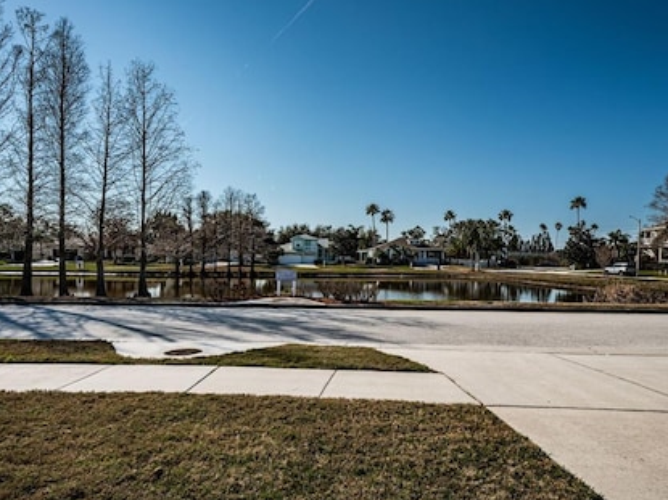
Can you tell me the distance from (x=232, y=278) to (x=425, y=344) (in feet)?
111

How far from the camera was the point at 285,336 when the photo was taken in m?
10.3

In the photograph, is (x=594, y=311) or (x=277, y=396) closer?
(x=277, y=396)

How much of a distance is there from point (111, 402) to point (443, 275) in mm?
44541

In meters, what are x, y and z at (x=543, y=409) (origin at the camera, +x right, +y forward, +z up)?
(2.59, 5.19, -1.98)

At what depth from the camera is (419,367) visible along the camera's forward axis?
709cm

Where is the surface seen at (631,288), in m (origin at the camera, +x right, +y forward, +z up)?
(15.33, 21.57, -2.04)

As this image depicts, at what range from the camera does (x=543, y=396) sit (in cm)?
569

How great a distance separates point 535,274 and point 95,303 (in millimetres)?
46893

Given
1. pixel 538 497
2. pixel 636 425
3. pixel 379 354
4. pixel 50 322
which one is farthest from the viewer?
pixel 50 322

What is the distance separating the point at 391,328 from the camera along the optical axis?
38.2 ft

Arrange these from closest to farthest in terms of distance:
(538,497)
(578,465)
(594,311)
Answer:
(538,497), (578,465), (594,311)

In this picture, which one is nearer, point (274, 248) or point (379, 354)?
point (379, 354)

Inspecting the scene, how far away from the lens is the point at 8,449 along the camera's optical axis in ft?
13.1

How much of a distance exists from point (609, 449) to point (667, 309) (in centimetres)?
1471

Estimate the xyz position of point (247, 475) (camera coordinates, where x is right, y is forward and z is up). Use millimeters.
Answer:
(-682, 3467, -1805)

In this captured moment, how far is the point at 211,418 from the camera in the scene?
15.3ft

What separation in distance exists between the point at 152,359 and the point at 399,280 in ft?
117

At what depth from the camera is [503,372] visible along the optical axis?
6.93 meters

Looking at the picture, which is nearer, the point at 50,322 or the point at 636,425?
the point at 636,425

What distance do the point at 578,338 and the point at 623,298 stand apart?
13.1 meters

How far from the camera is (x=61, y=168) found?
795 inches

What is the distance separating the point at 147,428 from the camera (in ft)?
14.5
